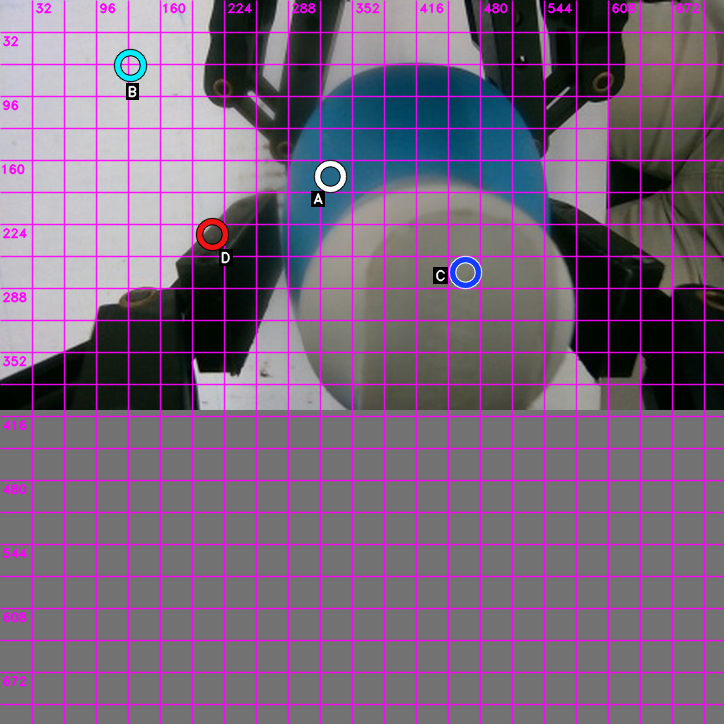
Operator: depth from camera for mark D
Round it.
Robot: Maybe 8 cm.
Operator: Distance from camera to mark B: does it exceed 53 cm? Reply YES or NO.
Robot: NO
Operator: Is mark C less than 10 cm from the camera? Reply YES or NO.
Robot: YES
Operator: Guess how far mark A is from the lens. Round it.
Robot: Close to 8 cm.
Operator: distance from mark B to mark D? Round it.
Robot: Roughly 27 cm.
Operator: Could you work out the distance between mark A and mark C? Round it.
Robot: Estimated: 4 cm.
